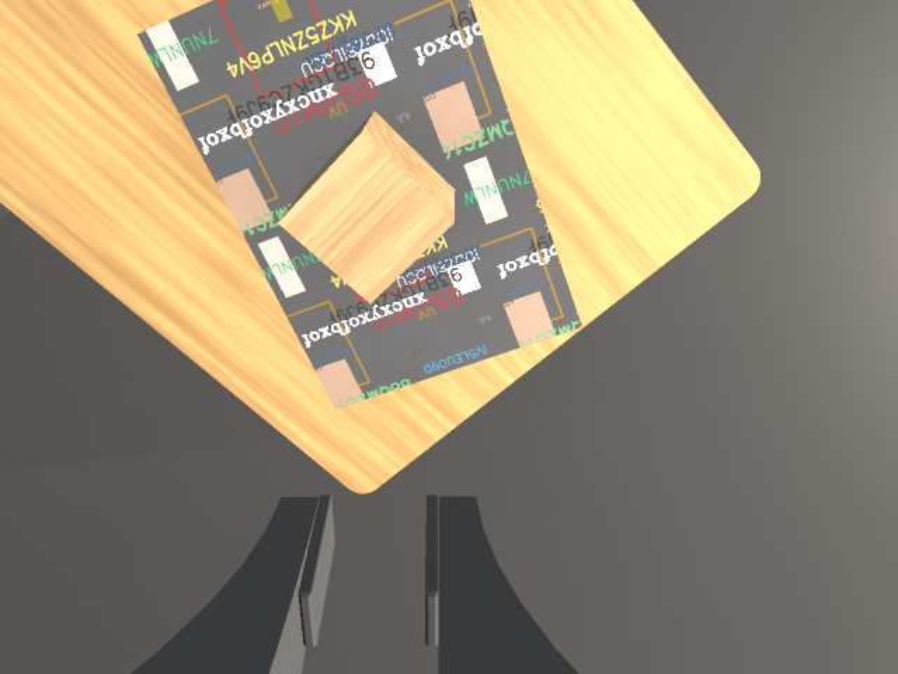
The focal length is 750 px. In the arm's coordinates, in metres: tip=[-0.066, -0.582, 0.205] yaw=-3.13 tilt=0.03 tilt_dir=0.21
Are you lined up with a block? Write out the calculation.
Block: at (372, 209)
Going straight down, the gripper lands at: (422, 226)
Offset right in the picture ≈ -0.019 m
Offset up in the picture ≈ 0.006 m
Picture right, in the arm's axes = (cos(yaw), sin(yaw)) = (cos(-3.13), sin(-3.13)) = (-1.000, -0.012)
Picture up, in the arm's axes = (-sin(yaw), cos(yaw)) = (0.012, -1.000)
Move = offset right · picture right + offset up · picture up = -0.019 · (-1.000, -0.012) + 0.006 · (0.012, -1.000) = (0.019, -0.006) m
New position = tip + move = (-0.066, -0.582) + (0.019, -0.006) = (-0.047, -0.588) m
Distance to move = √(0.019² + (-0.006)²) = 0.01992 m
Lined up (within 0.02 m)? 0.01992 < 0.02, so yes
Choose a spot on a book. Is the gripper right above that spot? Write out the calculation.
Book: at (303, 107)
Going straight down, the gripper lands at: (422, 226)
Offset right in the picture ≈ -0.051 m
Offset up in the picture ≈ 0.035 m
Picture right, in the arm's axes = (cos(yaw), sin(yaw)) = (cos(-3.13), sin(-3.13)) = (-1.000, -0.012)
Picture up, in the arm's axes = (-sin(yaw), cos(yaw)) = (0.012, -1.000)
Move = offset right · picture right + offset up · picture up = -0.051 · (-1.000, -0.012) + 0.035 · (0.012, -1.000) = (0.051, -0.034) m
New position = tip + move = (-0.066, -0.582) + (0.051, -0.034) = (-0.015, -0.616) m
Distance to move = √(0.051² + (-0.034)²) = 0.061 m
Lined up (within 0.02 m)? 0.061 ≥ 0.02, so no
